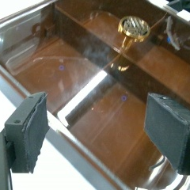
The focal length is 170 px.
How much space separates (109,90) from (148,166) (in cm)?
10.6

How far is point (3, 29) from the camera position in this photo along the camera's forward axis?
201 mm

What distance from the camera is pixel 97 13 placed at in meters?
0.332

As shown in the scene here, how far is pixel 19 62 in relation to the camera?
23.8 cm

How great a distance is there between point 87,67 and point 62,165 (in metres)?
0.140

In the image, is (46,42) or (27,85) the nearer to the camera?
(27,85)

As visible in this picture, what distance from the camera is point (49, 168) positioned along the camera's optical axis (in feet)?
0.591

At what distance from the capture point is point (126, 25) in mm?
182

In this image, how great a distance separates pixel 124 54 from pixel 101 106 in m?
0.072

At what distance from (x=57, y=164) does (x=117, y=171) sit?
0.066m

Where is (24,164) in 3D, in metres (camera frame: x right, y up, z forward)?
(-0.030, -0.029, 0.070)

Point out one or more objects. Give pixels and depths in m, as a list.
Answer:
- knob (134, 27): 0.184 m

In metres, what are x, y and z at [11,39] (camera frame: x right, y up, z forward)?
(-0.111, 0.074, 0.220)

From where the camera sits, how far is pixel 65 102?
0.220m

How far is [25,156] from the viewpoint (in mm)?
69

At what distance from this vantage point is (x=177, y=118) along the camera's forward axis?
76mm

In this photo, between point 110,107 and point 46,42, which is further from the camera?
point 46,42
